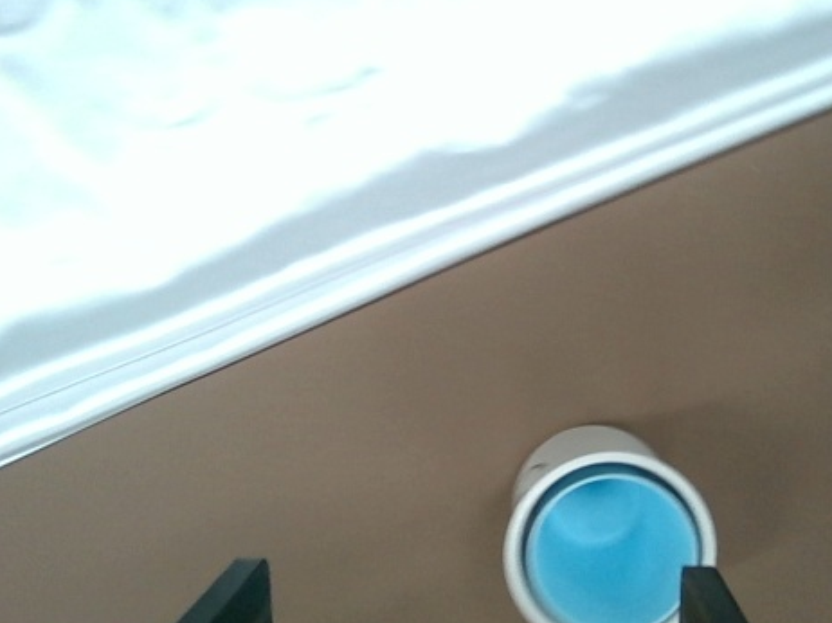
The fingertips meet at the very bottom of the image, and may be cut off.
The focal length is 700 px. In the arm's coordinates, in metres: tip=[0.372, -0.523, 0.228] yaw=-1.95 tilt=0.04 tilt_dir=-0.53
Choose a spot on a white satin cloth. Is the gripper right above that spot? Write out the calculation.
White satin cloth: at (233, 117)
Spot straight below the gripper: (501, 423)
Offset right in the picture ≈ -0.142 m
Offset up in the picture ≈ 0.173 m
Picture right, in the arm's axes = (cos(yaw), sin(yaw)) = (cos(-1.95), sin(-1.95)) = (-0.370, -0.929)
Picture up, in the arm's axes = (-sin(yaw), cos(yaw)) = (0.929, -0.370)
Move = offset right · picture right + offset up · picture up = -0.142 · (-0.370, -0.929) + 0.173 · (0.929, -0.370) = (0.213, 0.068) m
Goal = tip + move = (0.372, -0.523) + (0.213, 0.068) = (0.585, -0.455) m
Length of the move = √(0.213² + 0.068²) = 0.224 m
Lined up (within 0.02 m)? 0.224 ≥ 0.02, so no
